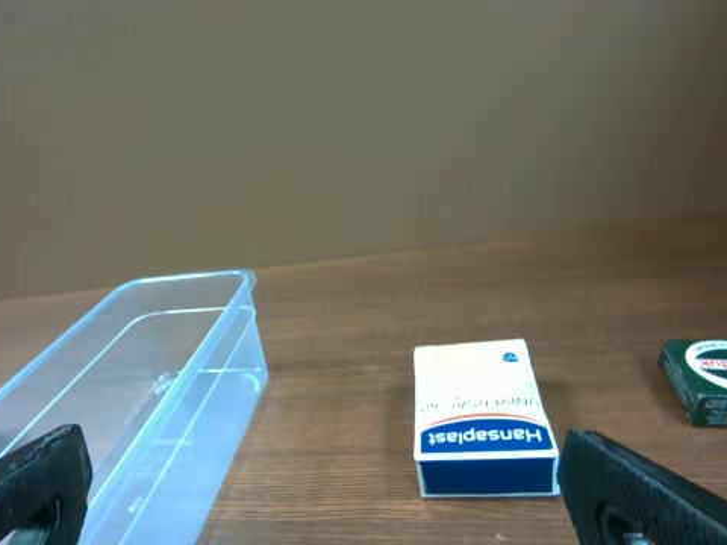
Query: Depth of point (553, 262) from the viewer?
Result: That's 21.2 in.
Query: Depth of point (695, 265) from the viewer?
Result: That's 19.2 in.
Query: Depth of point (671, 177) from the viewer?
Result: That's 21.7 in.
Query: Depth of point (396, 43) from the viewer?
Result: That's 19.8 in.
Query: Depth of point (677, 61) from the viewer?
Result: That's 19.5 in.
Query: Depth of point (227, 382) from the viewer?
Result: That's 13.6 in.
